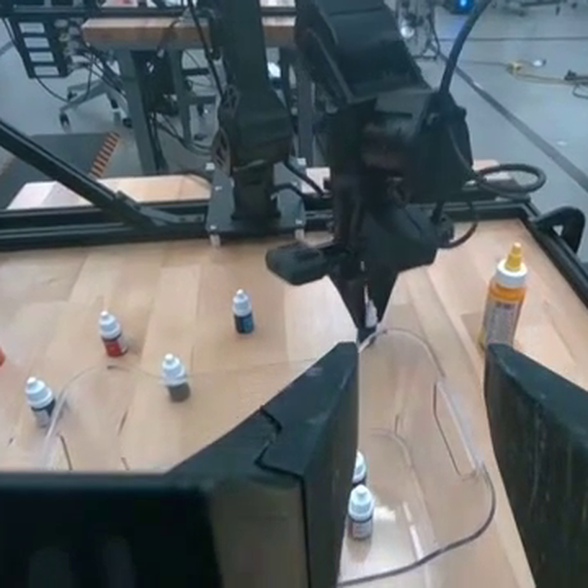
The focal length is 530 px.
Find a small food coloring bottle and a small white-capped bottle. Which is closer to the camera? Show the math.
Small food coloring bottle: at (110, 325), depth ~ 50.1 cm
Small white-capped bottle: at (363, 500), depth ~ 36.4 cm
Comparison: 36.4 < 50.1
Closer: small white-capped bottle
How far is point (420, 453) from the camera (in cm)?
44.3
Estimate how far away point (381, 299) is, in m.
0.516
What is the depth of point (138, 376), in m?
0.499
